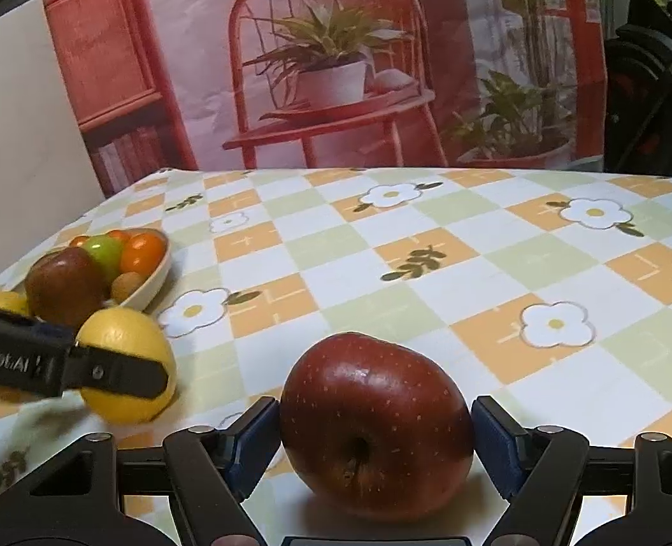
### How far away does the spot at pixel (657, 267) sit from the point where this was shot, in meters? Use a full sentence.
Looking through the camera, the spot at pixel (657, 267) is about 0.241 m away.

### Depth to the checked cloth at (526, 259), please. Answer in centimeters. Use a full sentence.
The z-distance from the camera to the checked cloth at (526, 259) is 28.3 cm.

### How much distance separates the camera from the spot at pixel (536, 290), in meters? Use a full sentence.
The z-distance from the camera to the spot at pixel (536, 290) is 0.253 m.

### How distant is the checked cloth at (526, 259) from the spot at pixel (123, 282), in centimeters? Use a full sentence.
The spot at pixel (123, 282) and the checked cloth at (526, 259) are 27.8 cm apart.

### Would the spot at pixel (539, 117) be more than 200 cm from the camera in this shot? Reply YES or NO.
NO

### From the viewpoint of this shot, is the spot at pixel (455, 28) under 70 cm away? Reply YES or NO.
NO

